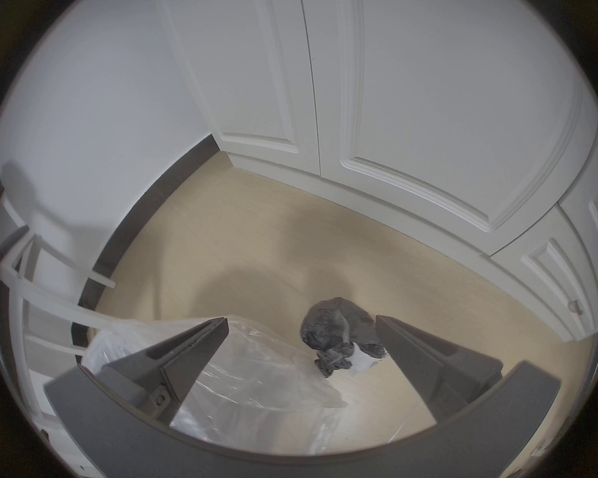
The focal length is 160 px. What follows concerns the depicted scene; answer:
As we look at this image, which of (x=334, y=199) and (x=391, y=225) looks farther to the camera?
(x=334, y=199)

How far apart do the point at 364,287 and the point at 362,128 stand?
0.944 ft

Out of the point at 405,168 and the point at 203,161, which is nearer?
the point at 405,168

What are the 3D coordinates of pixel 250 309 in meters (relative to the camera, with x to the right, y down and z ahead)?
(-0.104, 0.144, 0.319)

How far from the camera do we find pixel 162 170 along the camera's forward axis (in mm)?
500

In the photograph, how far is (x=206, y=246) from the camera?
0.414 metres

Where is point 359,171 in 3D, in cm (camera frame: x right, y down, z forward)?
(11.2, -13.0, 27.4)

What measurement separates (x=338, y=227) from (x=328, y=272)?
0.117 m

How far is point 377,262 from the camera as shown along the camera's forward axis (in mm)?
330

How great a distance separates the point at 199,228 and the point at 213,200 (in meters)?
0.113

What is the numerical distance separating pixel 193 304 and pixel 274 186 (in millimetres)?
402

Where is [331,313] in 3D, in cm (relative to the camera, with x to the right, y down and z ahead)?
(3.5, 7.8, 16.3)

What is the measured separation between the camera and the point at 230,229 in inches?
16.87

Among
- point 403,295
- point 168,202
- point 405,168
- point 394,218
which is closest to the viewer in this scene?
point 405,168

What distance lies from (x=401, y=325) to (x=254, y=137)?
45.5 cm

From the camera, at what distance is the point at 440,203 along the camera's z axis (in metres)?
0.215

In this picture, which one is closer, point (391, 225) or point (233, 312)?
point (233, 312)

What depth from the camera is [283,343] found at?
0.276m

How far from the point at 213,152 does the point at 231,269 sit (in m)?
0.624

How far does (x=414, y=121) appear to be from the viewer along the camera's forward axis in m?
0.151

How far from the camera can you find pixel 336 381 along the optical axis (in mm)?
230

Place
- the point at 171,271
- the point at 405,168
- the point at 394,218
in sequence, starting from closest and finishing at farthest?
the point at 405,168, the point at 394,218, the point at 171,271

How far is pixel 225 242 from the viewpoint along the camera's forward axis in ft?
1.344
